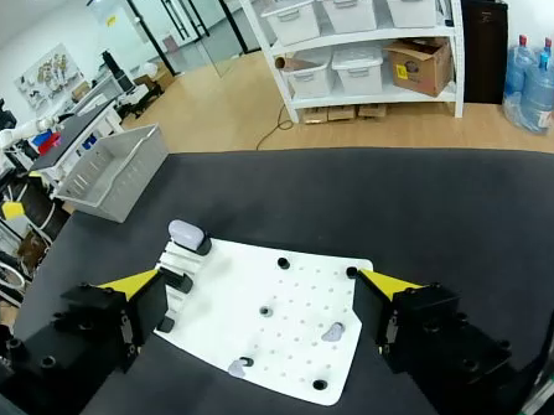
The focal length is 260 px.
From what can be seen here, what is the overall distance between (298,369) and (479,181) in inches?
12.13

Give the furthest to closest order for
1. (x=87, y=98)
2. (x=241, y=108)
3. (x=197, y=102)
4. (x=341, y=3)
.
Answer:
(x=87, y=98), (x=197, y=102), (x=241, y=108), (x=341, y=3)

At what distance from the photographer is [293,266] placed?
297 mm

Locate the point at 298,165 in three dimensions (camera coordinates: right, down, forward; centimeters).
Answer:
(3.3, -6.5, 40.4)

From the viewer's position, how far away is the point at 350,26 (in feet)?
3.55

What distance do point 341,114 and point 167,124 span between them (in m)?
1.93

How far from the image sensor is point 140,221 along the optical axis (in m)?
0.47

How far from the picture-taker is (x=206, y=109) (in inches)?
96.73

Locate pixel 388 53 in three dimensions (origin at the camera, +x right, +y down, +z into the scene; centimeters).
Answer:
(65.2, -86.3, 121.6)

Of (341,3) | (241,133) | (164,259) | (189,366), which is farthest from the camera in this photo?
(241,133)

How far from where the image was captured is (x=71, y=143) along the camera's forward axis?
3.796ft

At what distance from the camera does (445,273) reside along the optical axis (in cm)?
22.8

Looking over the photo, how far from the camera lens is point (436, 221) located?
0.869 feet

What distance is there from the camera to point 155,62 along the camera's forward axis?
3.64m

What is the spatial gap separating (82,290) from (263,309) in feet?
0.72

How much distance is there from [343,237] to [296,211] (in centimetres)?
7.8

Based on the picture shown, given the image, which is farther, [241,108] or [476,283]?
[241,108]

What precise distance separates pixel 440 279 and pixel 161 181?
0.53 metres

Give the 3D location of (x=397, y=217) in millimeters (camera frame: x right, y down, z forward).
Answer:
(142, 14, 289)

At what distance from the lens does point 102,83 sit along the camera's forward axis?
119.83 inches

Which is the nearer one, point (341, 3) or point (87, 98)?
point (341, 3)

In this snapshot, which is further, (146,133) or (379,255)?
(146,133)

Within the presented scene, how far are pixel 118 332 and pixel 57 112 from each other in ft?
15.38
